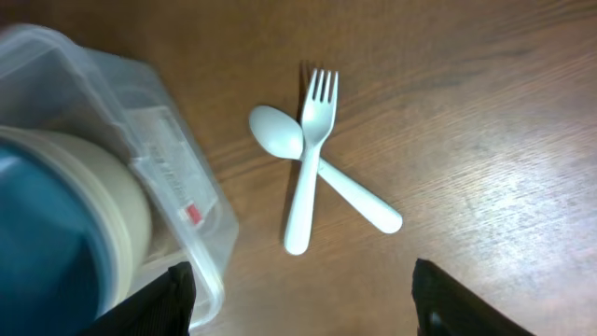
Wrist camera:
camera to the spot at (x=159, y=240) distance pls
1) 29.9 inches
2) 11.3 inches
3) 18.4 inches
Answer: 2
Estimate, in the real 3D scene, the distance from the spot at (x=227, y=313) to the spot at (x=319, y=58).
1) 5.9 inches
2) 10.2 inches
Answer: 2
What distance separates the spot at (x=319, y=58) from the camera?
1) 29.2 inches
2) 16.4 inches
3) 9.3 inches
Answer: 3
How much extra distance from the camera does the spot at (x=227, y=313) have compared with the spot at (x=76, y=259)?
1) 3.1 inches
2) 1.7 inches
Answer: 2
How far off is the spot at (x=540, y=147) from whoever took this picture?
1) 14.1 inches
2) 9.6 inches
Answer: 2
